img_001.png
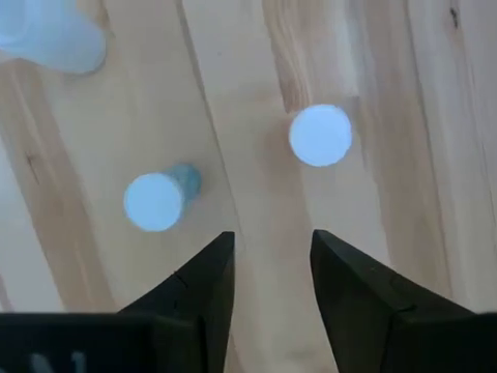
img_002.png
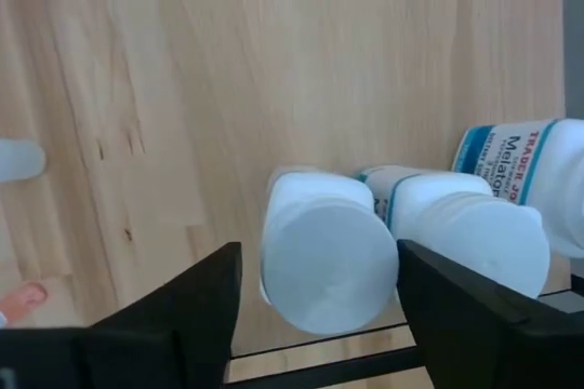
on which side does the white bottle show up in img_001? left
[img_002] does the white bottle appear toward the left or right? right
